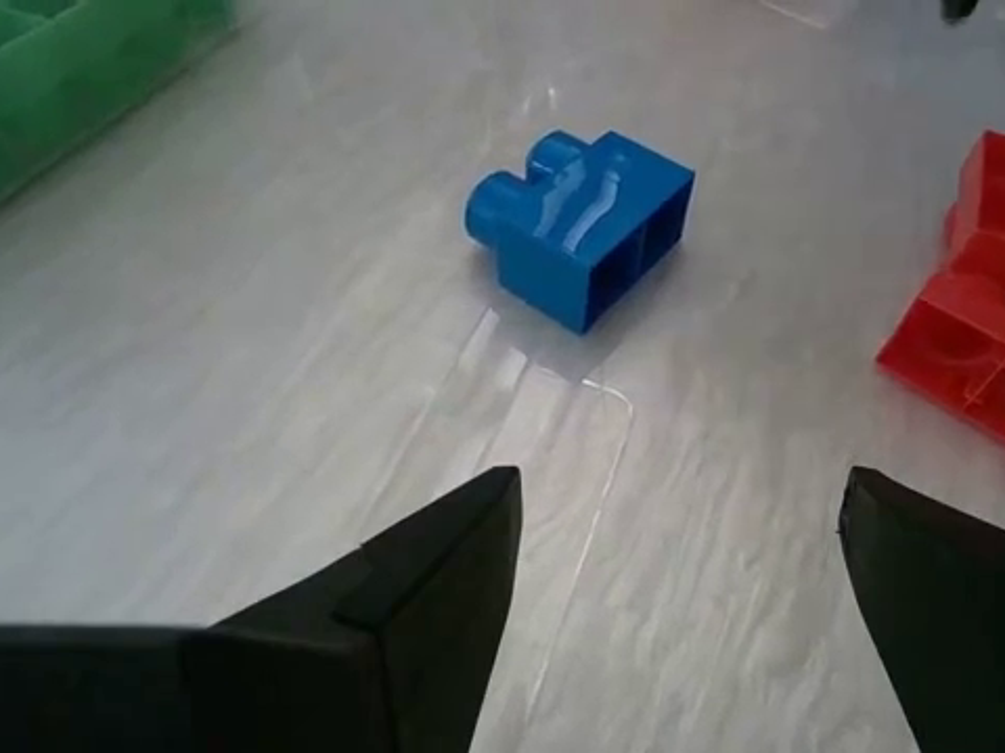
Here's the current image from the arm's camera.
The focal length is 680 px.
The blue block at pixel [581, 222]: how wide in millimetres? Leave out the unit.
68
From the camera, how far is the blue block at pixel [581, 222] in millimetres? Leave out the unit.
211
